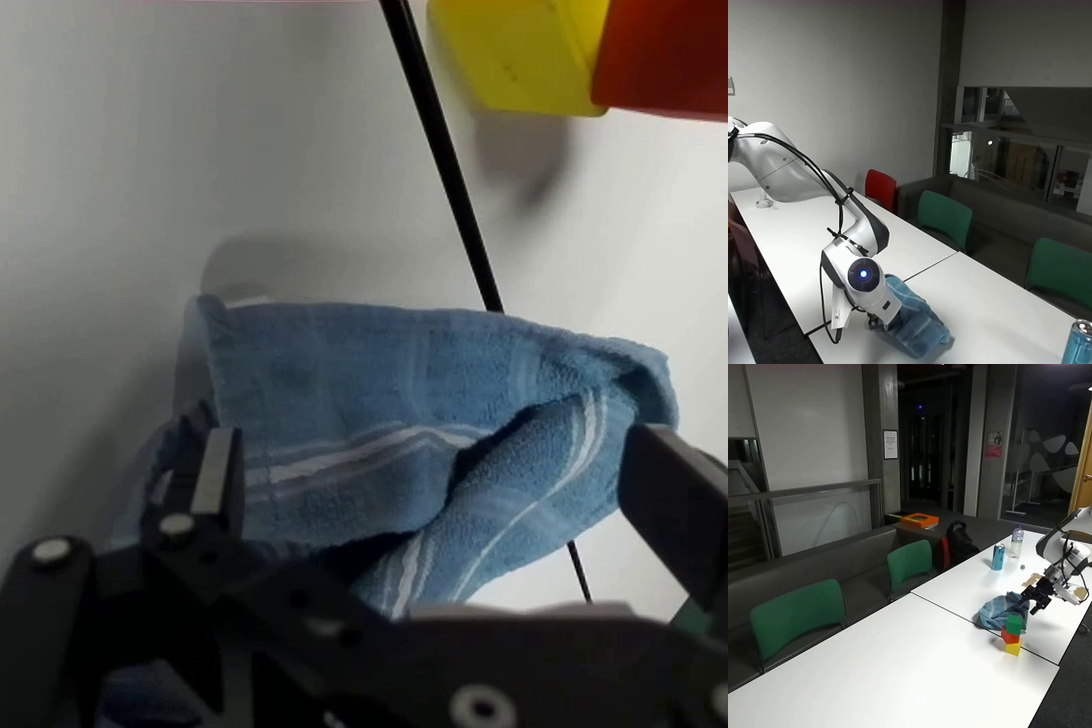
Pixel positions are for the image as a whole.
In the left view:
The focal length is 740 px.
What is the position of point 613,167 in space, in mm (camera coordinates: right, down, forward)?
(111, -88, 343)

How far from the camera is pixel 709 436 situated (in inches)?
21.74

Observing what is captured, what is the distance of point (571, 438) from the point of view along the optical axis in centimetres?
28.0

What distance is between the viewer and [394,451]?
24.4cm

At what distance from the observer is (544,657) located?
94 millimetres

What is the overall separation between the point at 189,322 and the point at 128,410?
0.03 metres

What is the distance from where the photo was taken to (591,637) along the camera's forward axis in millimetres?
98

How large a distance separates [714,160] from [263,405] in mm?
308

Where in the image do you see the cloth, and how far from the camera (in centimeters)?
[340,368], 24.0 centimeters

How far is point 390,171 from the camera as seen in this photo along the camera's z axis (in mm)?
257

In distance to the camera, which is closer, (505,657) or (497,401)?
(505,657)

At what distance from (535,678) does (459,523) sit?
16.6 centimetres

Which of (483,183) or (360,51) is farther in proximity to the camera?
(483,183)

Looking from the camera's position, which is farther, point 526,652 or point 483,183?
point 483,183

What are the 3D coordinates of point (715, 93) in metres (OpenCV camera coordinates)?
(0.092, -0.071, 0.204)

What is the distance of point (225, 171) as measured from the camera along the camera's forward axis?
21.7 cm

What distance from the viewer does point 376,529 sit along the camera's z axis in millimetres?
237

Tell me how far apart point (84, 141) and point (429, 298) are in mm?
146
